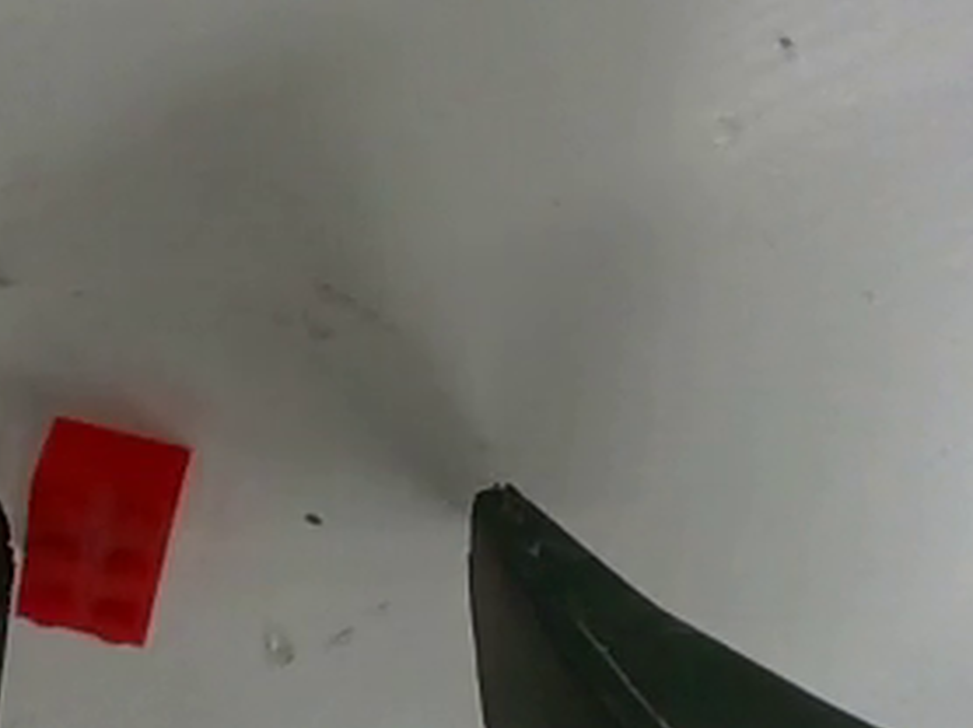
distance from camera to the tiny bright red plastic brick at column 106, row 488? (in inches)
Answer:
6.1 in.
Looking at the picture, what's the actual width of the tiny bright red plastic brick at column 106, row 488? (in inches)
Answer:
0.6 in.
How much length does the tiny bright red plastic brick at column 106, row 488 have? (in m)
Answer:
0.024 m.
